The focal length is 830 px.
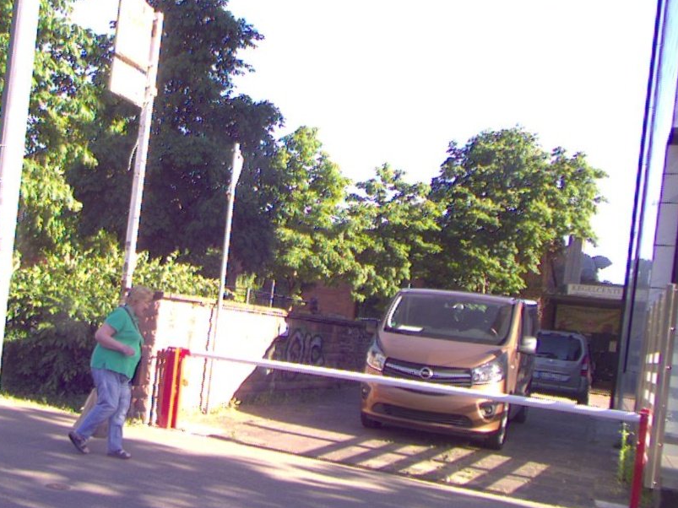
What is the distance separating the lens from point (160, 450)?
27.2 ft

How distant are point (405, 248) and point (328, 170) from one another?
14.5ft

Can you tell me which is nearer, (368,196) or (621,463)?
(621,463)

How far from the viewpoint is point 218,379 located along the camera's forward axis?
11.3 metres

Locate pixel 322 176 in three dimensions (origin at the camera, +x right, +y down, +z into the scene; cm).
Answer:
(-81, -306, 3558)

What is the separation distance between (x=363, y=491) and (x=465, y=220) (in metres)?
28.7

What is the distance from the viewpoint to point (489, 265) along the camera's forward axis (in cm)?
3565

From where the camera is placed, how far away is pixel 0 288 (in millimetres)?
10255

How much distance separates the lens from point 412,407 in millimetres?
10718

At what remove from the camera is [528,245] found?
37320 mm

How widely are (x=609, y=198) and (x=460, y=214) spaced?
6.56m

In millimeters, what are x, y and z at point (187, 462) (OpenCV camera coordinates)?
(-1452, 1948, 7853)

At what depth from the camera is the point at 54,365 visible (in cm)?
1094

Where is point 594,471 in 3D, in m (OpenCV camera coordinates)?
(2.97, 2.51, 10.59)

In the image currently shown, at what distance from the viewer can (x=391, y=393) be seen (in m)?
10.8

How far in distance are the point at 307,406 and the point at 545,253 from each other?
89.0 feet

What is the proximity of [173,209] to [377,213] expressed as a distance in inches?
579

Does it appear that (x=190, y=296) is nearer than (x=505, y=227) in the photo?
Yes

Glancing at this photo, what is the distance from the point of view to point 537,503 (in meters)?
8.52

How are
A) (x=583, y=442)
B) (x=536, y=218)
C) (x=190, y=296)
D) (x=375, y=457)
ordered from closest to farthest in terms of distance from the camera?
(x=375, y=457) < (x=190, y=296) < (x=583, y=442) < (x=536, y=218)

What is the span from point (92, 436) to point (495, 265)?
29.2 m

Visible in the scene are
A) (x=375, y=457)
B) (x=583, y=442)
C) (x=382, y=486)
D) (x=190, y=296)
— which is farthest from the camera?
(x=583, y=442)

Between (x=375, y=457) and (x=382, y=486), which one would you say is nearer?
(x=382, y=486)
